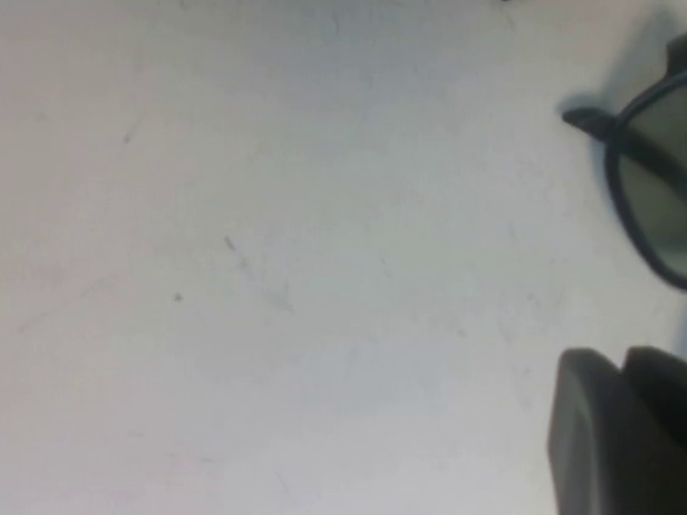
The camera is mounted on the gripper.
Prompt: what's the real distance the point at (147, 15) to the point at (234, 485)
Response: 15.2 cm

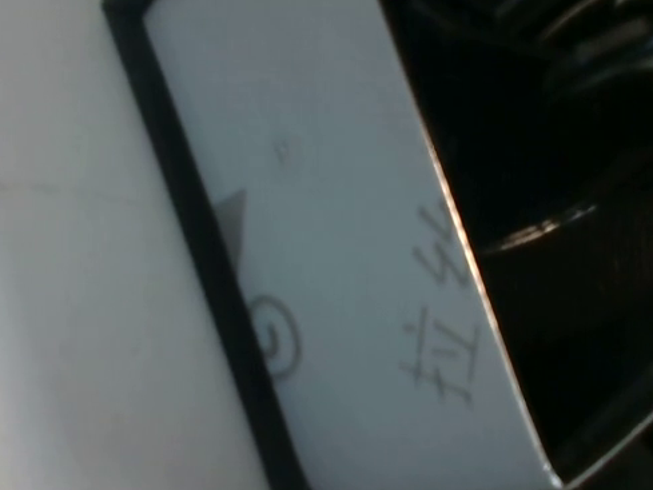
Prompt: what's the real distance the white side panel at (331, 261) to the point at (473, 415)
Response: 2.0 cm

